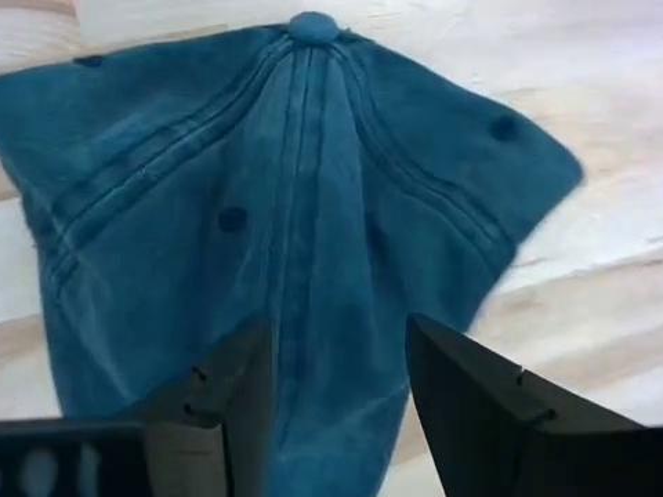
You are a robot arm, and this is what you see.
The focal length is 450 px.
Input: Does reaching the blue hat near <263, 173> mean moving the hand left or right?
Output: To bring the tool in line with the blue hat near <263, 173>, nudge it left.
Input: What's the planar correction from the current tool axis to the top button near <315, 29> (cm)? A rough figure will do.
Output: To line the gripper up with the top button near <315, 29> in its own frame, it should move 1 cm to the left and 8 cm up.
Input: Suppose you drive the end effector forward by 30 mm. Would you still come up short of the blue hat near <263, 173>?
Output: Yes
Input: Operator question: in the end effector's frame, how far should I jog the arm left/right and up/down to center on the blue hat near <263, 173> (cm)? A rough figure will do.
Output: Aligning the claw with the blue hat near <263, 173> in gripper coordinates takes 3 cm to the left and 3 cm up.
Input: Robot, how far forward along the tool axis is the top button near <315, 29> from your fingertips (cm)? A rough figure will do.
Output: Along the tool axis, the top button near <315, 29> sits beyond the tool tip by 9 cm.
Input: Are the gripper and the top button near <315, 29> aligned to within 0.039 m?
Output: No
